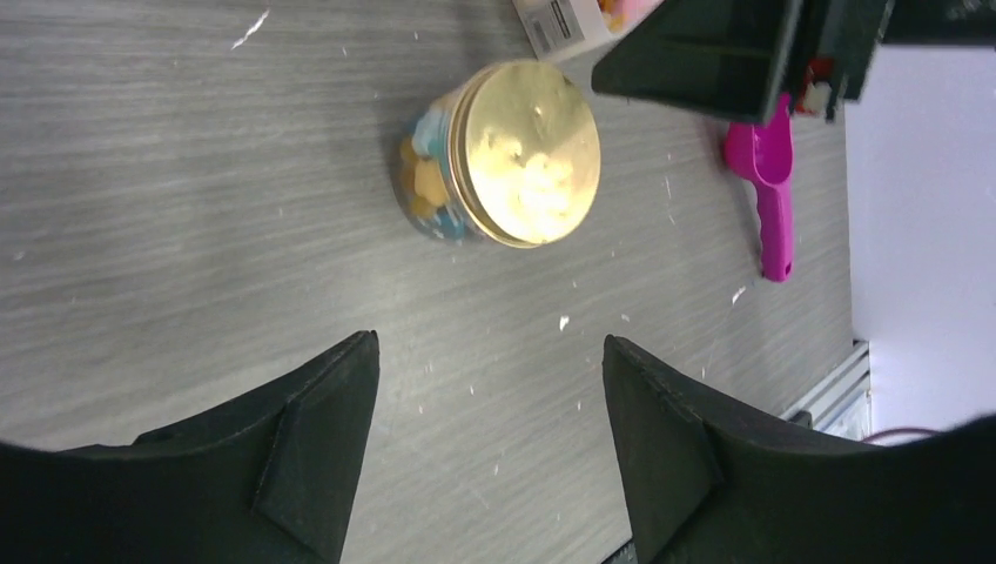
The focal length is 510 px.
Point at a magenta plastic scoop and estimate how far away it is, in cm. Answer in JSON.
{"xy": [759, 153], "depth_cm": 44.6}
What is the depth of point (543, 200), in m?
0.24
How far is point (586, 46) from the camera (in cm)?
29.2
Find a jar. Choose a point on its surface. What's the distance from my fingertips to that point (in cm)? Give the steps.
Where the fingertips would meet: pixel (489, 346), depth ≈ 14.9 cm
Jar: pixel (499, 146), depth ≈ 22.2 cm
Forward = object depth − fingertip depth = 22.2 − 14.9 = 7.3 cm
Right of the fingertips ≈ 0.3 cm
Down from the fingertips ≈ -7.9 cm
Straight-line distance = √(forward² + right² + down²) = √(7.3² + 0.3² + (-7.9)²) = 10.8 cm
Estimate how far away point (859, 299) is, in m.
0.68
